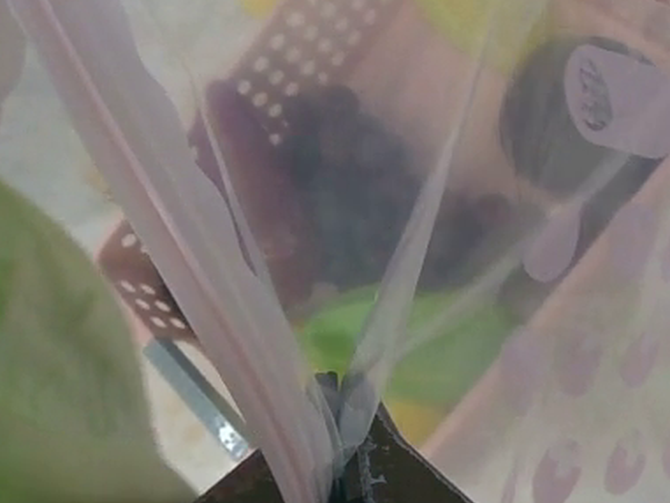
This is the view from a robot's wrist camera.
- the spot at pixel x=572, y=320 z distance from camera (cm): 34.7
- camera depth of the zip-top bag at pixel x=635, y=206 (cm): 34.9
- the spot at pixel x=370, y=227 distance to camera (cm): 35.2
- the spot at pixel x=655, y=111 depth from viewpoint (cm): 35.1
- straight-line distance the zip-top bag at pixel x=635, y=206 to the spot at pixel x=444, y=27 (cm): 12.7
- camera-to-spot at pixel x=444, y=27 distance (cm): 37.8
